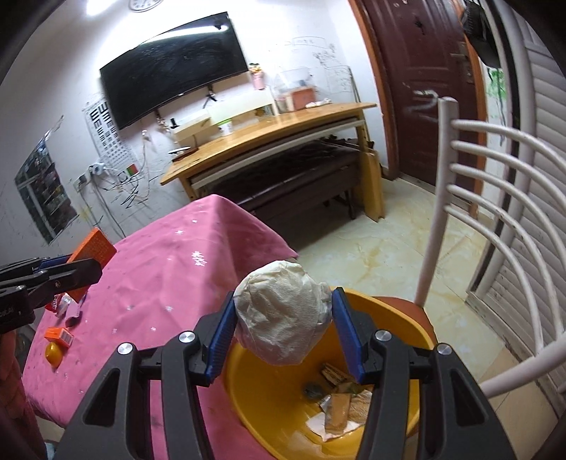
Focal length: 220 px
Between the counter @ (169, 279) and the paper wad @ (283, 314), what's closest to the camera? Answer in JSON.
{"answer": "paper wad"}
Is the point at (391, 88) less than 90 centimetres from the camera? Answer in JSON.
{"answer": false}
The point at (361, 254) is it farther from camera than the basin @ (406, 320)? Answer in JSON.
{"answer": true}
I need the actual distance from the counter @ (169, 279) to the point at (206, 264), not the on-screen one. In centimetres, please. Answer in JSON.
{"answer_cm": 4.8}
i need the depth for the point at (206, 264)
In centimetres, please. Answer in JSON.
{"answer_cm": 23.0}
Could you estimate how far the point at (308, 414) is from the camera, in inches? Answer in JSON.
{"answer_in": 12.8}
